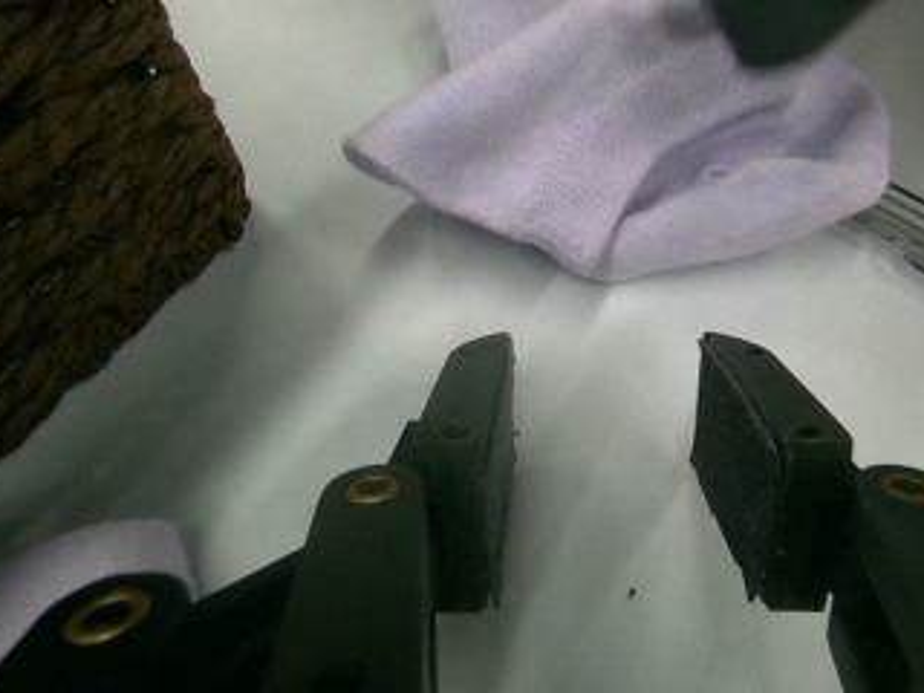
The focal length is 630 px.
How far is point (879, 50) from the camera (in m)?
0.16
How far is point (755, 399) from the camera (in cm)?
7.7
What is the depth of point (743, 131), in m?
0.13
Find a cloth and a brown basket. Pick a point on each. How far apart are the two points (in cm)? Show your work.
Cloth: pixel (651, 157), depth ≈ 12.2 cm
Brown basket: pixel (93, 203), depth ≈ 9.1 cm
Offset in the image plane ≈ 8.8 cm
Depth offset = 12.2 - 9.1 = 3.1 cm
Total distance = √(offset in the image plane² + depth offset²) = √(8.8² + 3.1²) = 9.3 cm
